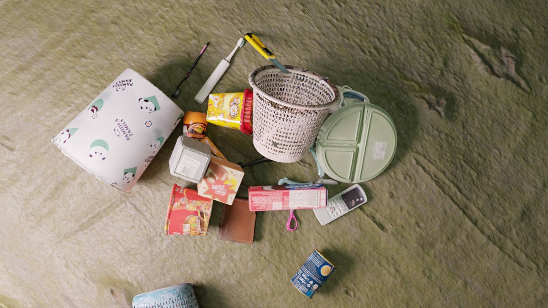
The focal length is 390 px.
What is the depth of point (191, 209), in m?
0.984
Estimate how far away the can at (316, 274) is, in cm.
105.4
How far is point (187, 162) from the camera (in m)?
0.935
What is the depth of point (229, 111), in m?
1.006
